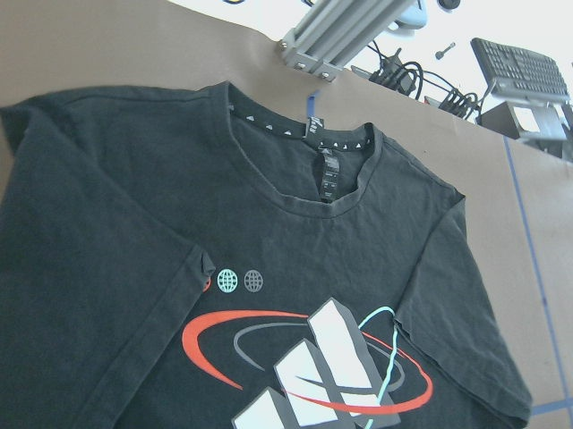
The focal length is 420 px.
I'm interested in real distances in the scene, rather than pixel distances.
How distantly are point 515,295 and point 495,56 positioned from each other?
673mm

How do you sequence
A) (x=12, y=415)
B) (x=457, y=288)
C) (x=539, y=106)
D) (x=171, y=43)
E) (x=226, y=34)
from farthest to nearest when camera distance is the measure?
(x=539, y=106) > (x=457, y=288) > (x=226, y=34) > (x=171, y=43) > (x=12, y=415)

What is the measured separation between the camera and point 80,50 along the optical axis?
32.1 cm

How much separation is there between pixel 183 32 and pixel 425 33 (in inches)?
25.26

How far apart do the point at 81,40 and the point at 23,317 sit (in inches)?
8.37

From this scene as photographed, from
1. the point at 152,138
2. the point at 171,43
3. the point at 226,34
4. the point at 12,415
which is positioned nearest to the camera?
the point at 12,415

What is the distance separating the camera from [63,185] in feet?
0.923

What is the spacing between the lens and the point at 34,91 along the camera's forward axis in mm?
294

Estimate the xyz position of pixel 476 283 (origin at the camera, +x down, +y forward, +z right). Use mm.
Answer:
(78, 487, 222)

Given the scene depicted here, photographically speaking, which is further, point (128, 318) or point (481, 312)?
point (481, 312)

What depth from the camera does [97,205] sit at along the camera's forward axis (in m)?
0.291

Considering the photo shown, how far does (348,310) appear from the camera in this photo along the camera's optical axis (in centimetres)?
38.7

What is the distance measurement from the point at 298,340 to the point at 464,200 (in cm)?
30.3

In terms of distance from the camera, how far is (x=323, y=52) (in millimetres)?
422

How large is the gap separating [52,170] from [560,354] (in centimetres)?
64.4

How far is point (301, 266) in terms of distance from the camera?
371 mm

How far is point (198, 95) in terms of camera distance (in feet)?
1.161

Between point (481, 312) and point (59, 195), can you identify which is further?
point (481, 312)

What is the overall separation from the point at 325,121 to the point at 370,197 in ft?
0.312

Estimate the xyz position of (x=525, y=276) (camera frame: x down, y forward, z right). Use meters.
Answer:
(0.084, 0.582, 0.335)

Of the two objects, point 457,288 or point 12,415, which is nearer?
point 12,415

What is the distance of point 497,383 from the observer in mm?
440

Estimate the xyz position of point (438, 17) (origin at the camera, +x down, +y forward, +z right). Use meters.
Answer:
(-0.437, 0.908, 0.330)
